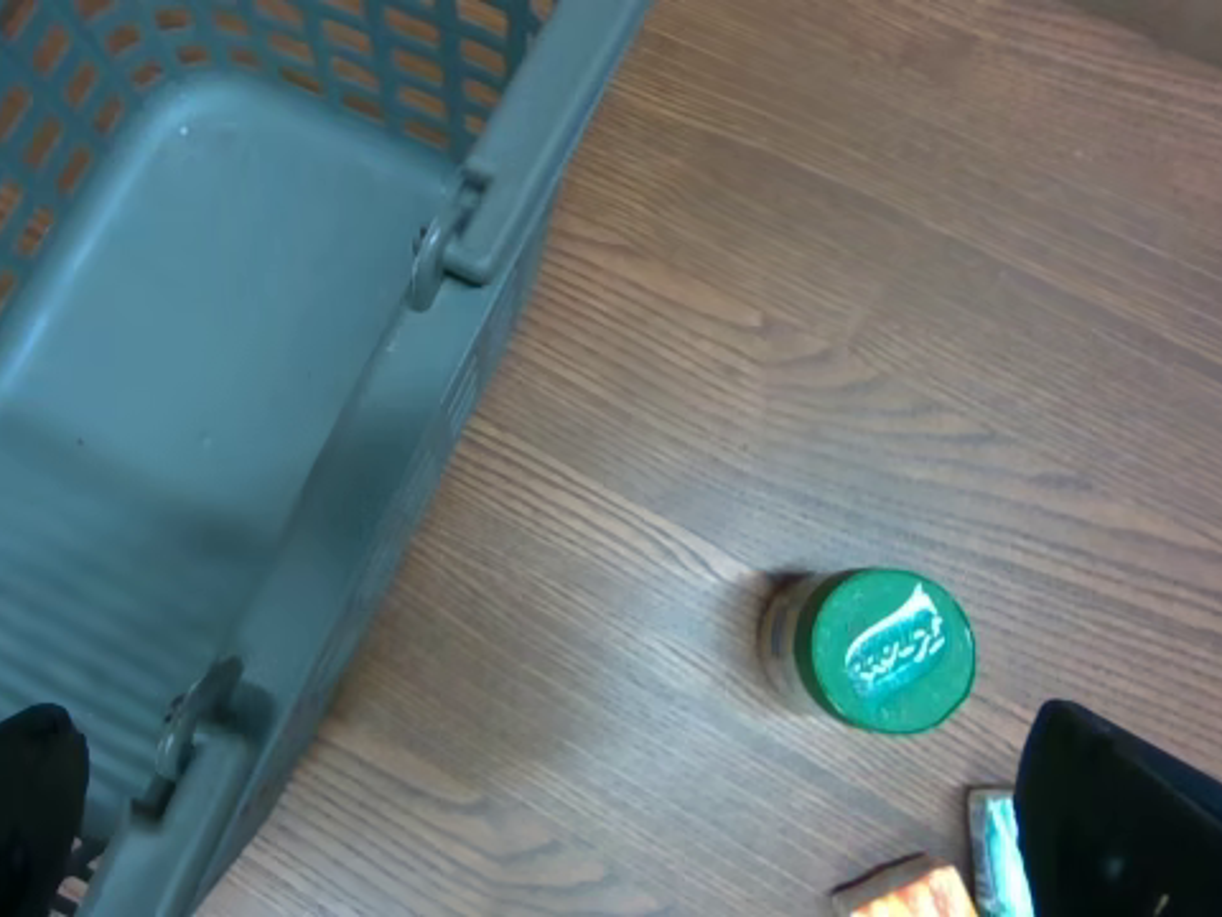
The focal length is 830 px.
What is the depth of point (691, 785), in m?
0.398
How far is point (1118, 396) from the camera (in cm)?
42.7
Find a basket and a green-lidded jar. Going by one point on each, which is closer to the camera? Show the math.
Basket: at (128, 233), depth ≈ 44.3 cm
Green-lidded jar: at (864, 627), depth ≈ 32.6 cm
Compare the depths: 32.6 < 44.3
Closer to the camera: green-lidded jar
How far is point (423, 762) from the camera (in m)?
0.403
